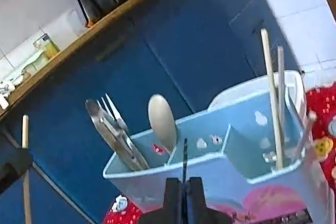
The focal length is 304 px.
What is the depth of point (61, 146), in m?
0.685
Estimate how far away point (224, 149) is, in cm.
25.6
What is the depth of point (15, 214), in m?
0.590
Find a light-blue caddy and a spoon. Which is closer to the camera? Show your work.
Light-blue caddy: at (229, 177), depth: about 22.8 cm
Spoon: at (163, 117), depth: about 29.5 cm
Depths: 22.8 < 29.5
Closer to the camera: light-blue caddy
